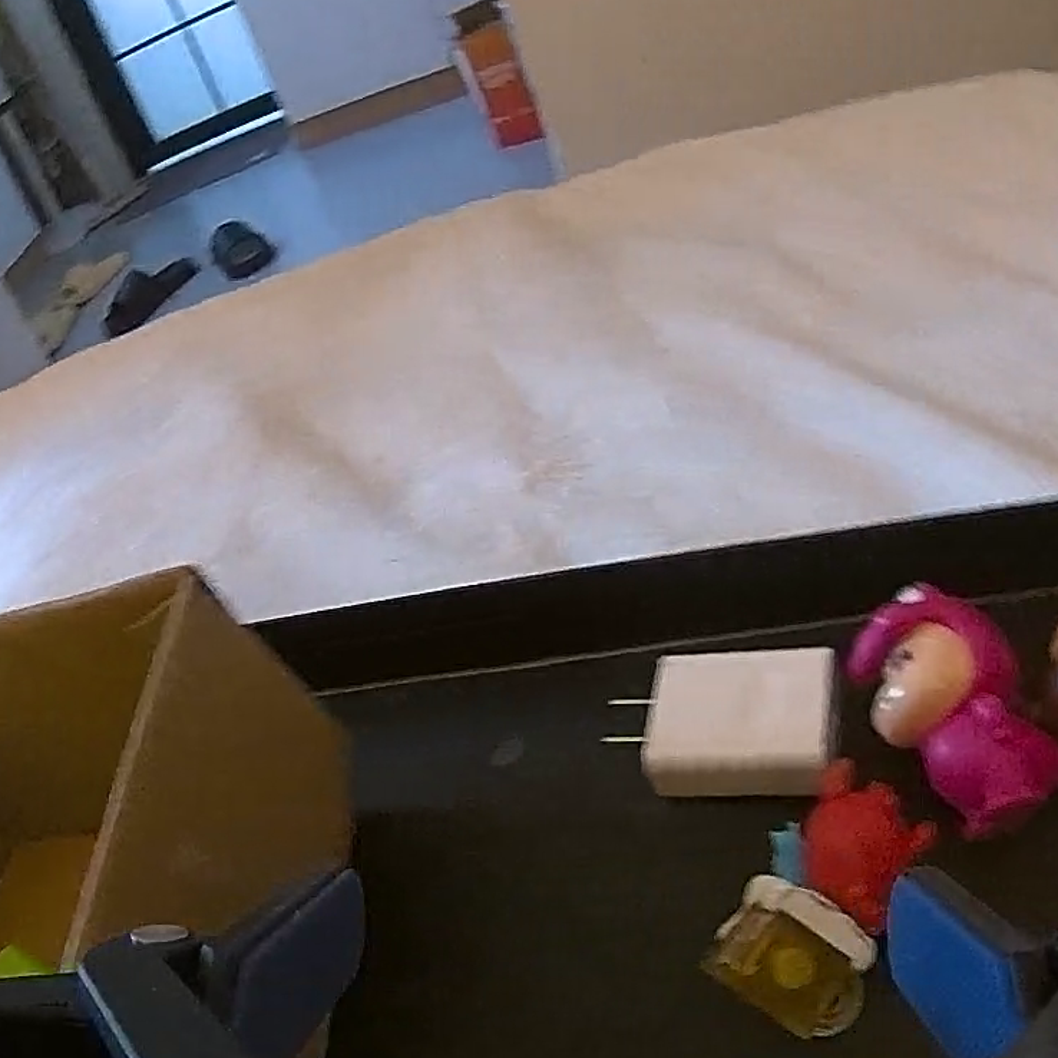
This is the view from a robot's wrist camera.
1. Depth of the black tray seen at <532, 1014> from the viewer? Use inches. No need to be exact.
10in
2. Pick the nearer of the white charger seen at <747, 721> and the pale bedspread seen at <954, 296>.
The white charger
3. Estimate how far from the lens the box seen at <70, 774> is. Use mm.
290mm
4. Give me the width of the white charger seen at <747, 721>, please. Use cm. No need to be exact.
5cm
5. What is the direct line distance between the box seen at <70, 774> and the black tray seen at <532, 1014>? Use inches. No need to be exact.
6in
